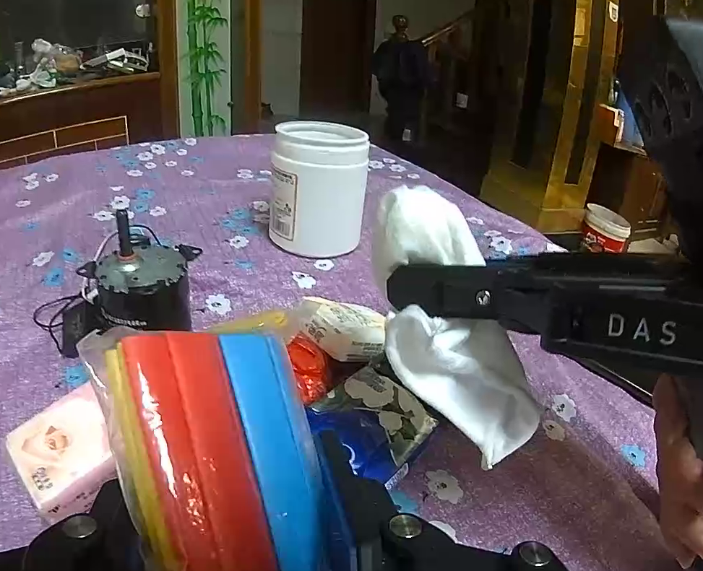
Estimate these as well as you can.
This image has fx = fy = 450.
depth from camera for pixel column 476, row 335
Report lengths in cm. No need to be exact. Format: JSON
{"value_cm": 15}
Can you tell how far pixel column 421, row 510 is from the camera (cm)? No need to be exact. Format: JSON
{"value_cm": 19}
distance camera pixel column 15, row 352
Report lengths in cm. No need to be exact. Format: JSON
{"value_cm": 23}
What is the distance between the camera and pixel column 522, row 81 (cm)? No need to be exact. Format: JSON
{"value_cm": 193}
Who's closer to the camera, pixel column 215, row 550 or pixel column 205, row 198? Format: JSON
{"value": "pixel column 215, row 550"}
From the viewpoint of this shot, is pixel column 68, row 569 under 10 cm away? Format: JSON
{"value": true}
